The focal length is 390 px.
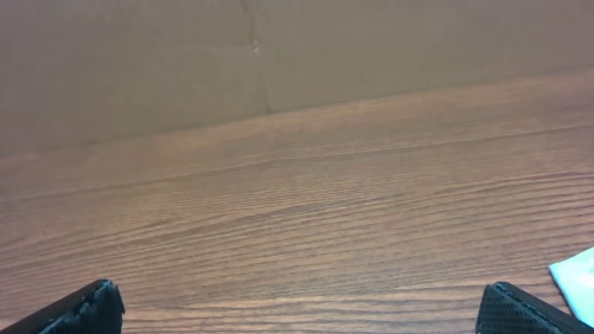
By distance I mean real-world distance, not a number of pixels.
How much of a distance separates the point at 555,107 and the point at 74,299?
0.562 metres

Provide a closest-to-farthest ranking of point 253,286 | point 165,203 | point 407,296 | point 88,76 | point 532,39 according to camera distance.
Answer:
1. point 407,296
2. point 253,286
3. point 165,203
4. point 532,39
5. point 88,76

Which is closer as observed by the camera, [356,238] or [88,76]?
[356,238]

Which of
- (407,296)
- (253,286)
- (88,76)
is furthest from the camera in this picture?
(88,76)

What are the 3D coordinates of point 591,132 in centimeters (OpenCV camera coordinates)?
(33.1, -3.9, 42.5)

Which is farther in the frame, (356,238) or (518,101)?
(518,101)

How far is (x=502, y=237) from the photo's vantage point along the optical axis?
0.323 meters

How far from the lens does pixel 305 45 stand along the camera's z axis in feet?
1.881

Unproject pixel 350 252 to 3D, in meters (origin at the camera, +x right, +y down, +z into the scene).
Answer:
(0.048, 0.076, 0.344)

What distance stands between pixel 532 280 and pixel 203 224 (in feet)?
1.015

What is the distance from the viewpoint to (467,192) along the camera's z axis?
0.379 meters

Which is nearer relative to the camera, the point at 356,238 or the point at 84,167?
the point at 356,238

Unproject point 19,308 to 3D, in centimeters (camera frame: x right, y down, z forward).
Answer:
(-26.2, 13.4, 36.5)

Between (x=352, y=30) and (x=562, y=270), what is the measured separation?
0.409 m

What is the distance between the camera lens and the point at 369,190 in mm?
414

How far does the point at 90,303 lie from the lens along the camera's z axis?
83 millimetres

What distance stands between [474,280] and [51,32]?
65.2 cm

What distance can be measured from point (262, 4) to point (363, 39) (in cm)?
15.5

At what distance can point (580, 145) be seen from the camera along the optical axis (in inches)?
16.07

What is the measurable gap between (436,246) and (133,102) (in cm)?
52.7

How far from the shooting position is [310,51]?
0.577 metres

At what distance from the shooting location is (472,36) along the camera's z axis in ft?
1.813

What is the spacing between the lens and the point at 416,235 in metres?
0.345
